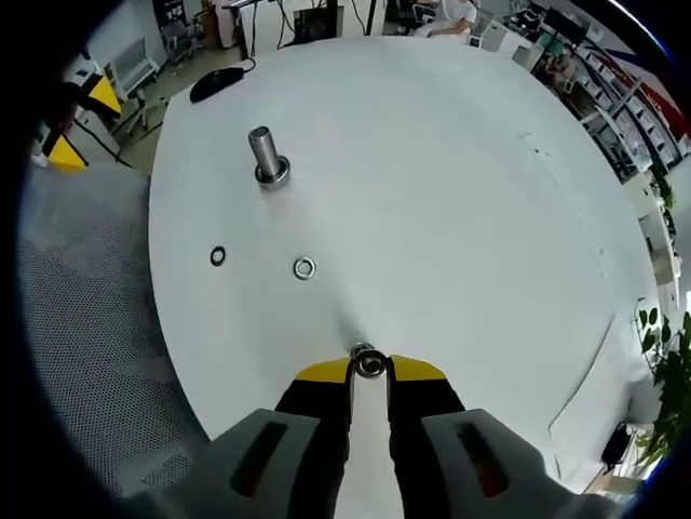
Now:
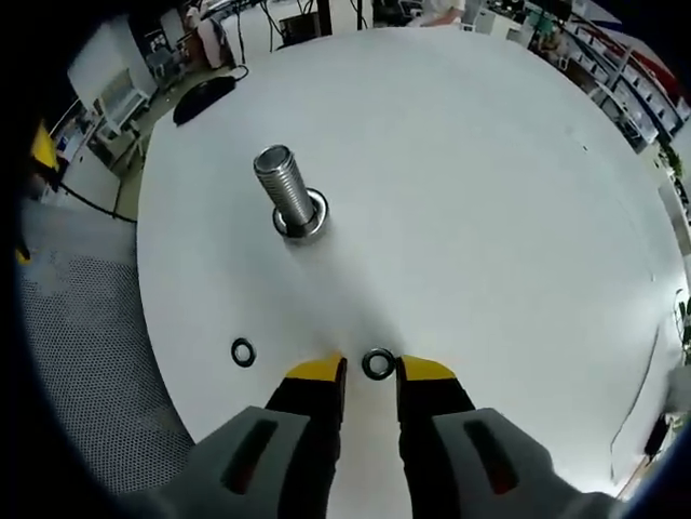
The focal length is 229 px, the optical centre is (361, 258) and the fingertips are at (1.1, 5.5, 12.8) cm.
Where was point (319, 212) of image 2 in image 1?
[283, 170]
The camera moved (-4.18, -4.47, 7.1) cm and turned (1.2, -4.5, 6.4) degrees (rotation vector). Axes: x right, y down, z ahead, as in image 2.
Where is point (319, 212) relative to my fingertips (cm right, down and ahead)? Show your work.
Match in image 1: (283, 170)
Lens distortion: too large to triangulate
Depth by eye: about 13.6 cm
Right of the camera = (x - centre x) * depth / focal length = (319 - 361) * 13.6 / 229 = -2.5 cm
Down from the camera = (y - centre y) * depth / focal length = (212 - 258) * 13.6 / 229 = -2.7 cm
Offset = (right, down, depth) - fingertips = (-2.5, -2.7, 13.6) - (1.1, 5.5, 12.8) = (-3.6, -8.2, 0.8) cm
Would closing now pinch that exact spot? no
